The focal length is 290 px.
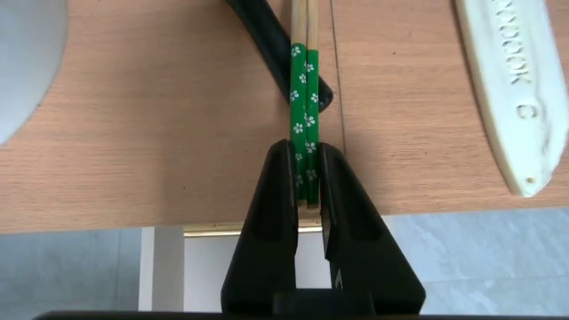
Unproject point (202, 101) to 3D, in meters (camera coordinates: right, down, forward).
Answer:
(-0.049, -0.035, 0.175)

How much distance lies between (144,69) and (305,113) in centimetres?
10.9

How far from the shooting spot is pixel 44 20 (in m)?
0.14

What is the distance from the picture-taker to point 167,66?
0.18 m

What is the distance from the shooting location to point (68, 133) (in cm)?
16.8

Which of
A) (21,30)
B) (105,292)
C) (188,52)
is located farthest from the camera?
(105,292)

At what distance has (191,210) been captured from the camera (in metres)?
0.16

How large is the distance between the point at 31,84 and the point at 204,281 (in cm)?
45.7

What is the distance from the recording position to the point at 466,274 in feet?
2.93

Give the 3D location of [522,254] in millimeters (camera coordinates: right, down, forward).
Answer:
(753, 301, 911)

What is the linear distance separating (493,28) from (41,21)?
0.25 m

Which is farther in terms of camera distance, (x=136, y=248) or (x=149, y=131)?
(x=136, y=248)

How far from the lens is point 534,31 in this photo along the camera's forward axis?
0.17 metres

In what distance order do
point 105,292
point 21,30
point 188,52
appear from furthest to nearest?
point 105,292 → point 188,52 → point 21,30

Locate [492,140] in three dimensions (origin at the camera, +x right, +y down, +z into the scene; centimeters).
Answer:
(12.1, -1.1, 16.8)

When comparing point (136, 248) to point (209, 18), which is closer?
point (209, 18)

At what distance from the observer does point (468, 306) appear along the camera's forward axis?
0.88 m

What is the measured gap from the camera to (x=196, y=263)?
0.53 m

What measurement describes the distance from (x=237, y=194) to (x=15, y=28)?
0.13m

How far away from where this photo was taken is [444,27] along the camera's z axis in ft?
0.61

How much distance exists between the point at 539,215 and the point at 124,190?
120.0cm

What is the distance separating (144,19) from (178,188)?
0.371ft
